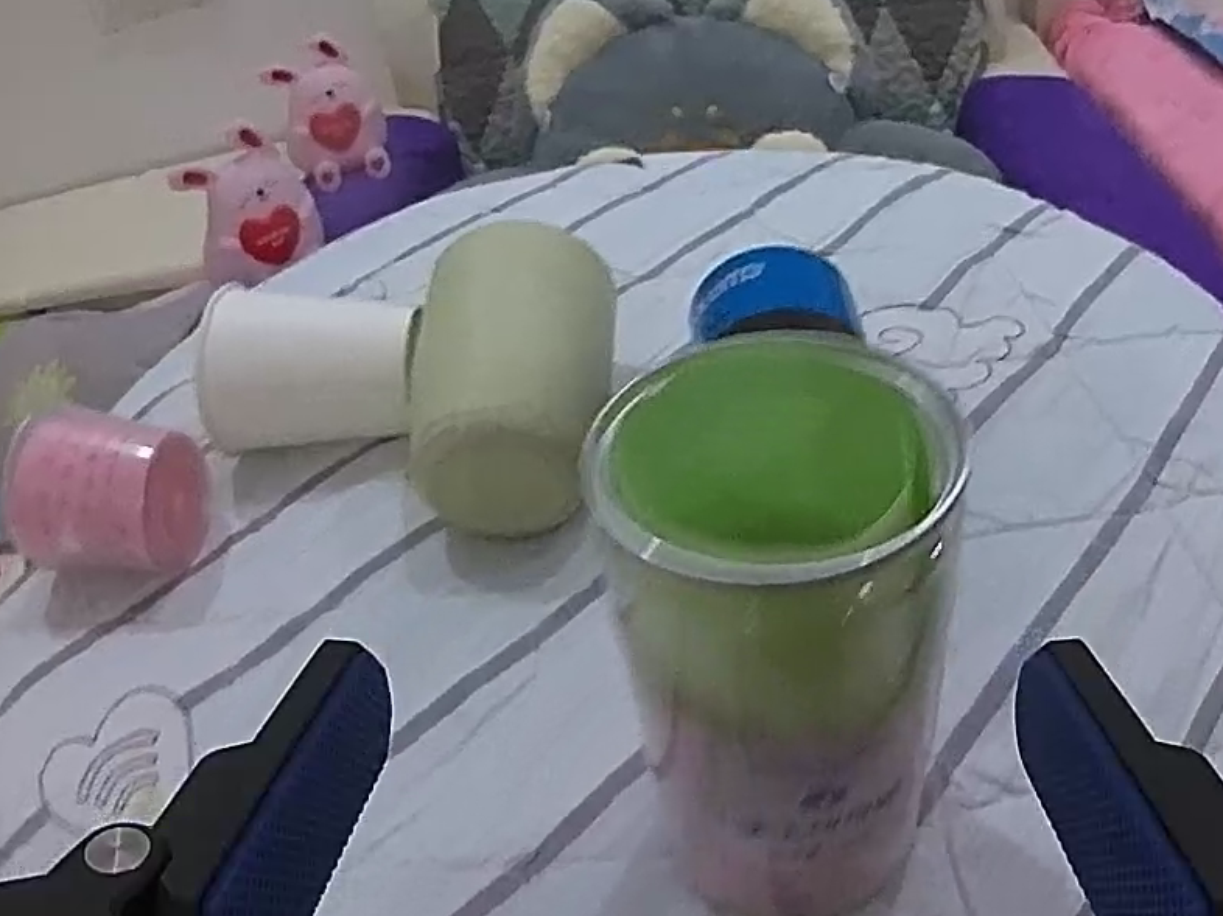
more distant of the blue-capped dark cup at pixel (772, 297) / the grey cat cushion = the grey cat cushion
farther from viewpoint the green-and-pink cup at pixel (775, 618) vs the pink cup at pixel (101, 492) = the pink cup
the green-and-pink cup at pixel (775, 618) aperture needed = 5.8 centimetres
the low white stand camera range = 118.3 centimetres
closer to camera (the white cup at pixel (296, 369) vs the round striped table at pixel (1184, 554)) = the round striped table
